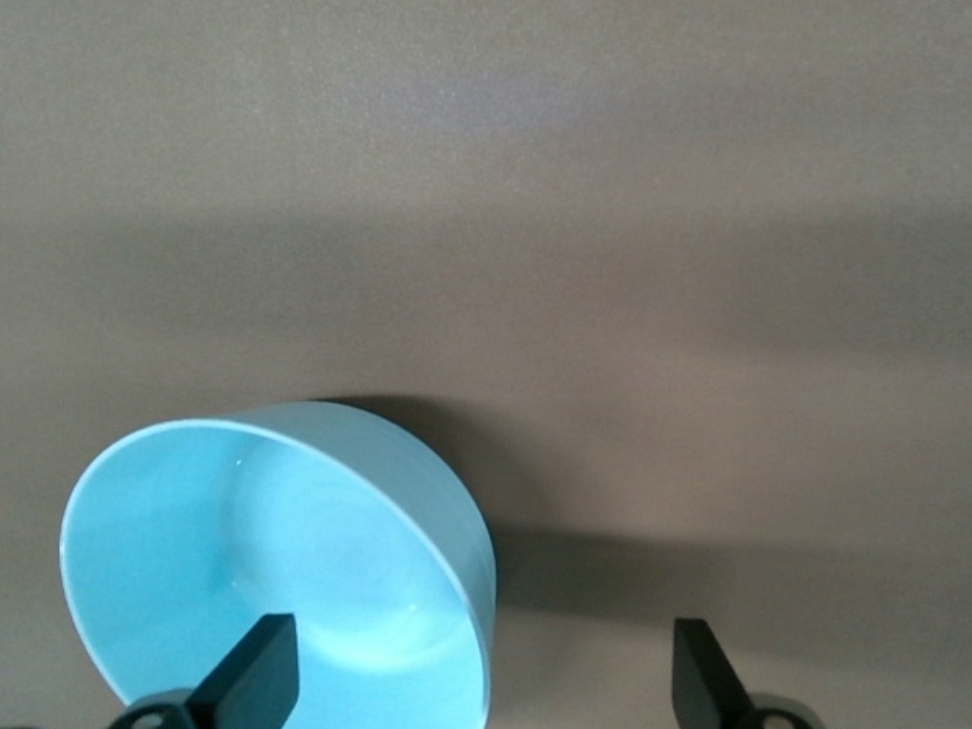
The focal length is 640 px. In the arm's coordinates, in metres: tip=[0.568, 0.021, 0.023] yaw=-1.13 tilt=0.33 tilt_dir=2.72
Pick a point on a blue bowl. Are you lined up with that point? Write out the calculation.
Blue bowl: at (309, 511)
Where the gripper would land: (519, 571)
Error right in the image: about -0.066 m
Error up in the image: about 0.015 m
Image right, in the arm's axes = (cos(yaw), sin(yaw)) = (cos(-1.13), sin(-1.13)) = (0.427, -0.904)
Image up, in the arm's axes = (-sin(yaw), cos(yaw)) = (0.904, 0.427)
Move = error right * image right + error up * image up = -0.066 * (0.427, -0.904) + 0.015 * (0.904, 0.427) = (-0.015, 0.066) m
New position = tip + move = (0.568, 0.021) + (-0.015, 0.066) = (0.553, 0.087) m
Distance to move = sqrt((-0.015)^2 + 0.066^2) = 0.068 m
Lined up (within 0.02 m)? 0.068 >= 0.02, so no
